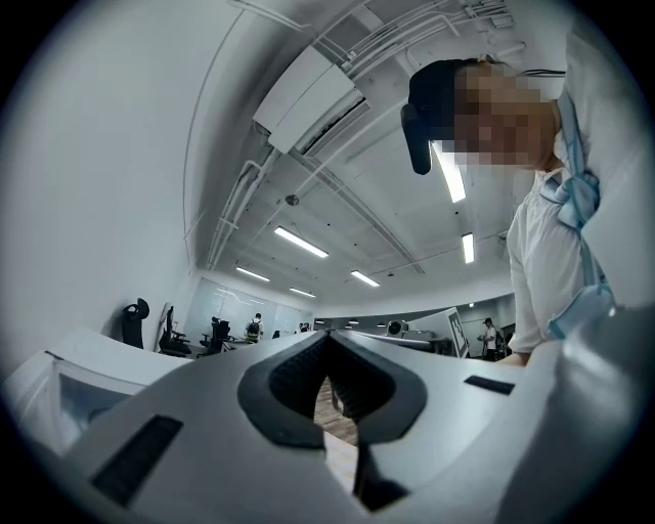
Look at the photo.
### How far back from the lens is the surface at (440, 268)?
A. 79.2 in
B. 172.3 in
B

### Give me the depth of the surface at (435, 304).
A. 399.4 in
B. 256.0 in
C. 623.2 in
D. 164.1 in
D

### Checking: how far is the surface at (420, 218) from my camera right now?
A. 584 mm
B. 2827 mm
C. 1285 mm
B

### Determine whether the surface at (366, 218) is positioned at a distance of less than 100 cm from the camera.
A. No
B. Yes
A

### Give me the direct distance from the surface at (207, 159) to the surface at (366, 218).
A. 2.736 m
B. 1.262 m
A

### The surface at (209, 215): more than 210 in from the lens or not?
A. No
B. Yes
A

